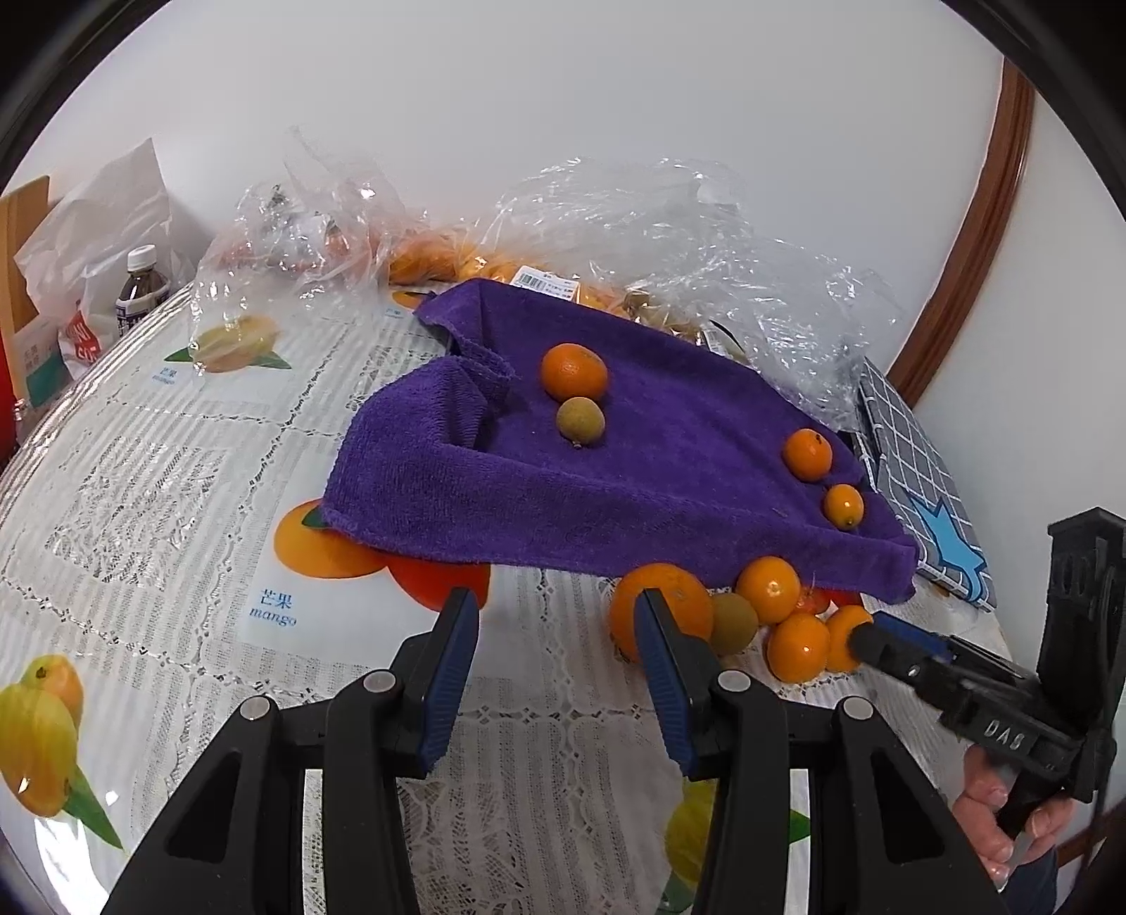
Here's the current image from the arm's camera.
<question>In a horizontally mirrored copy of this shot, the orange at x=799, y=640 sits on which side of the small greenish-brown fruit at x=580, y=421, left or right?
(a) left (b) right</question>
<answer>a</answer>
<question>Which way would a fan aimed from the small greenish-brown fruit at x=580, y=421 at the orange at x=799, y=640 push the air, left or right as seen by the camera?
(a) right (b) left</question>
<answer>a</answer>
